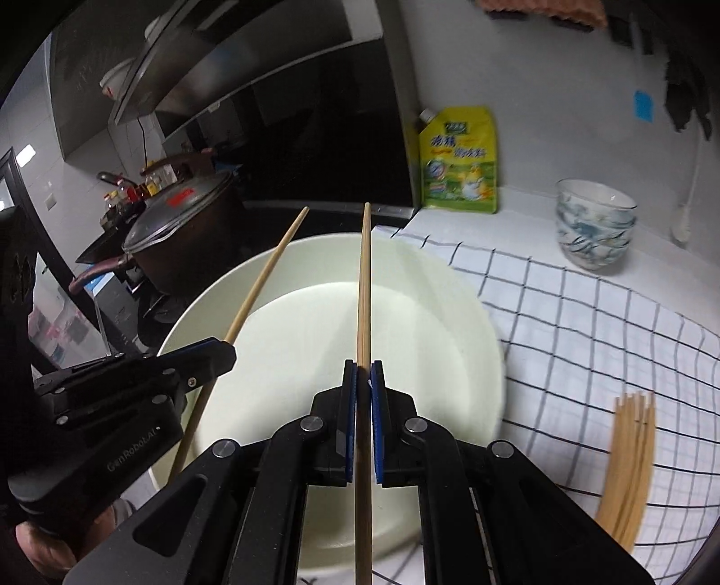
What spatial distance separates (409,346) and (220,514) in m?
0.207

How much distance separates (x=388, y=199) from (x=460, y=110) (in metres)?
0.198

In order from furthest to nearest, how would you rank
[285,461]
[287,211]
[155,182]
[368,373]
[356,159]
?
[155,182] → [287,211] → [356,159] → [368,373] → [285,461]

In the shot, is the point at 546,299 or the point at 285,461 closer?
the point at 285,461

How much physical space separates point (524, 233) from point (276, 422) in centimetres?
40.0

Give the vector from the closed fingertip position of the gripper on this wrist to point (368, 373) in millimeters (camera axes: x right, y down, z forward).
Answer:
(2, -7, -7)

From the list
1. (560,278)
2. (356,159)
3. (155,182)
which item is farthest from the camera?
(155,182)

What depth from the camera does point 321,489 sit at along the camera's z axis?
0.165m

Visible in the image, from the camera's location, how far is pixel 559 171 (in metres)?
0.303

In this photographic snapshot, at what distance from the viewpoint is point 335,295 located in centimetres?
29.5

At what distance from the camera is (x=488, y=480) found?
0.191 feet

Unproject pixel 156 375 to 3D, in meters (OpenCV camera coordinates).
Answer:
(-0.098, 0.033, 0.103)

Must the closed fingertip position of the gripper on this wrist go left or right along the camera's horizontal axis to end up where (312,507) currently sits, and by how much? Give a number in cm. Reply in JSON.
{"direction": "left", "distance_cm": 3.6}

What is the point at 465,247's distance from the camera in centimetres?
32.8

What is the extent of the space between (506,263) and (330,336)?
219 mm

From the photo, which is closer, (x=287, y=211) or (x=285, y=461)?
(x=285, y=461)

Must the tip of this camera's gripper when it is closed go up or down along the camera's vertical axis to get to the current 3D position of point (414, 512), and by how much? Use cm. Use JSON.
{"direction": "down", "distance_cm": 9.9}

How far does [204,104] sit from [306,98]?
343 mm

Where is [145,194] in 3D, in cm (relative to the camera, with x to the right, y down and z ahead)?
(-94.8, -49.4, 86.0)

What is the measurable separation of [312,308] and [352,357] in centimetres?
7.9

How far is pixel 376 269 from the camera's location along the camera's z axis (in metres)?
0.278

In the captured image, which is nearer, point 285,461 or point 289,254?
point 285,461

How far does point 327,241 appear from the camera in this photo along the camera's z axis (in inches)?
10.97

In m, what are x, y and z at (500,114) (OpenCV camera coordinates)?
(0.207, -0.286, 0.300)

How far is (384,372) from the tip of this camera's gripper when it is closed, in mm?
98

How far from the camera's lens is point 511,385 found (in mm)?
210

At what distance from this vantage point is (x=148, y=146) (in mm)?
803
